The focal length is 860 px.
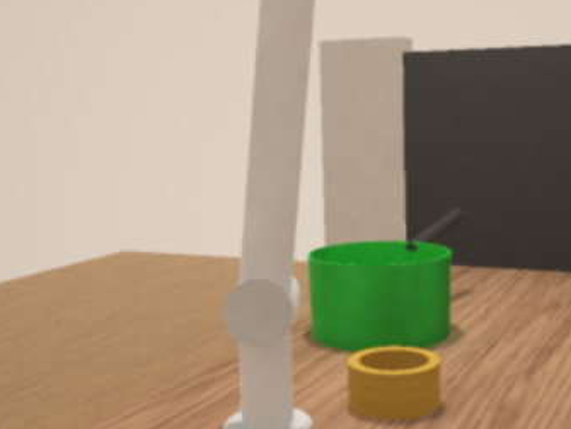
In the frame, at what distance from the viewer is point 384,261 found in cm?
129.4

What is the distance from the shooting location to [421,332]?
44.19 inches

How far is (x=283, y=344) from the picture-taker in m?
0.775

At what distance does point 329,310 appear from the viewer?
1.141 metres

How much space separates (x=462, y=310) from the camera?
1.316m

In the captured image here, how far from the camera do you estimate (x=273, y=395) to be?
77.4cm
